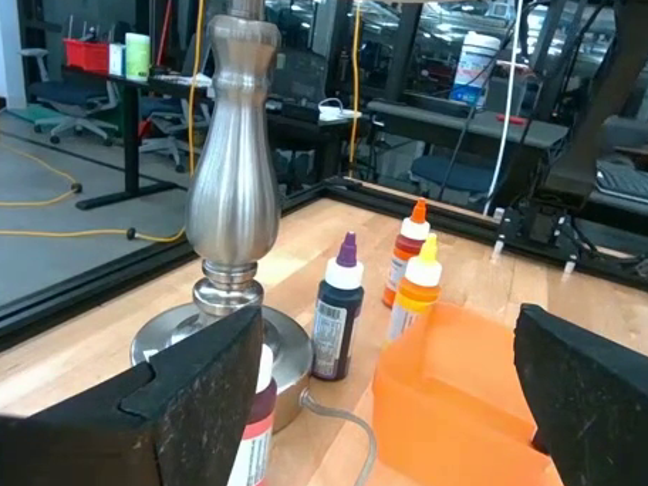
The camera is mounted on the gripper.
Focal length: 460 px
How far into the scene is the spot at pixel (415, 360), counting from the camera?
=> 37.5 cm
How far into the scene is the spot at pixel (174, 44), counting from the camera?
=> 270.2 cm
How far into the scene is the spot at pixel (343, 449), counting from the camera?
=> 30.6 cm
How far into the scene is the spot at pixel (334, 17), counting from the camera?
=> 281.6 cm
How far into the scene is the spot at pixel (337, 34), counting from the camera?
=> 285.3 cm
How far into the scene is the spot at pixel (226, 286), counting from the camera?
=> 30.0 cm
